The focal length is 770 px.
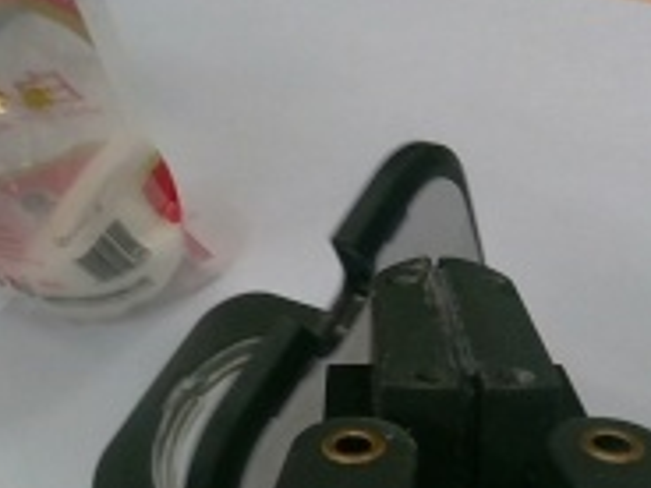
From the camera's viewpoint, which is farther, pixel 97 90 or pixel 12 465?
pixel 12 465

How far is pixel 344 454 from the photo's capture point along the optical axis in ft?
0.243

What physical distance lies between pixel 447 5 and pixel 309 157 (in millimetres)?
123

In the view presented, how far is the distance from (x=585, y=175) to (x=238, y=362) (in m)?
0.175

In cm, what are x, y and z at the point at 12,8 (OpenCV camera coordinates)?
(-9.5, -7.1, 24.4)

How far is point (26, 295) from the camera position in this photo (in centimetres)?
34.3

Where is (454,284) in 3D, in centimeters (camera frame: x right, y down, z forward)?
(2.0, 0.6, 11.7)

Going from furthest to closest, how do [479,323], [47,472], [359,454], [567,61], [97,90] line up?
[567,61] → [47,472] → [97,90] → [479,323] → [359,454]

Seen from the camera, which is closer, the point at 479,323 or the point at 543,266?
the point at 479,323

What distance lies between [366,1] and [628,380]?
280mm

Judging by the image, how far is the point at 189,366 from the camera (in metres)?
0.207

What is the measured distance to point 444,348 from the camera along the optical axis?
90 mm

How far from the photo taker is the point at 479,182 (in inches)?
12.91

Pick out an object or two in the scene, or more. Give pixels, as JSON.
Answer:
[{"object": "raised lid", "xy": [415, 210]}]

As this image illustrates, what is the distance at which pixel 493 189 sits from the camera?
32.2 cm

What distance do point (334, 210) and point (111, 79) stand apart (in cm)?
11.6

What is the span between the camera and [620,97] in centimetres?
33.3

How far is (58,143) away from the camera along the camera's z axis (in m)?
0.280
